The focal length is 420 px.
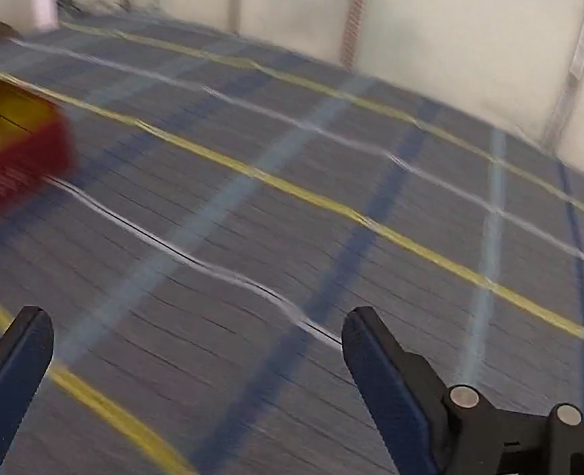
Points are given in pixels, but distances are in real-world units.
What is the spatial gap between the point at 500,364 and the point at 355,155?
0.758ft

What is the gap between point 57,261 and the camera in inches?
9.14

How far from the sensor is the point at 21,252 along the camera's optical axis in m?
0.230

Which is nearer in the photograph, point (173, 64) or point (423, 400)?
point (423, 400)

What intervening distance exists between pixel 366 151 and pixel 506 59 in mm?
558

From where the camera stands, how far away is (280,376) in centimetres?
21.0

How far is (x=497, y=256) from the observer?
0.316 meters

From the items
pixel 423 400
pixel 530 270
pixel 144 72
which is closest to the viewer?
pixel 423 400

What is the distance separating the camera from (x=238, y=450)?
0.579 feet

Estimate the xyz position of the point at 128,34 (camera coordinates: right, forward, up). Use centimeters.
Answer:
(-25.5, 57.9, 33.1)

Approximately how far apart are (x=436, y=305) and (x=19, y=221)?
295 millimetres

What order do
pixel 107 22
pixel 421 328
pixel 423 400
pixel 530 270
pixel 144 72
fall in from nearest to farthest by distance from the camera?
pixel 423 400 → pixel 421 328 → pixel 530 270 → pixel 144 72 → pixel 107 22

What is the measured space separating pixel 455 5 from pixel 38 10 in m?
1.758

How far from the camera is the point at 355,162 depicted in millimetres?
379

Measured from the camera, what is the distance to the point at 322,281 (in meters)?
0.265

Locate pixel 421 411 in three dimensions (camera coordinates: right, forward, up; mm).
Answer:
(27, 75, -34)

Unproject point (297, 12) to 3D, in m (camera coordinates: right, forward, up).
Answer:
(0.036, 0.945, 0.560)

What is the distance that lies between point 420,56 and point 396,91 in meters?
0.343

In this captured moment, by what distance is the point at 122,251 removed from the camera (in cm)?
25.0

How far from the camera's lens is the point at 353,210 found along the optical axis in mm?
326

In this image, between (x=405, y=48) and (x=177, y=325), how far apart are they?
2.623 ft

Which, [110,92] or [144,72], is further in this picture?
[144,72]

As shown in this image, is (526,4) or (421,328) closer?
(421,328)
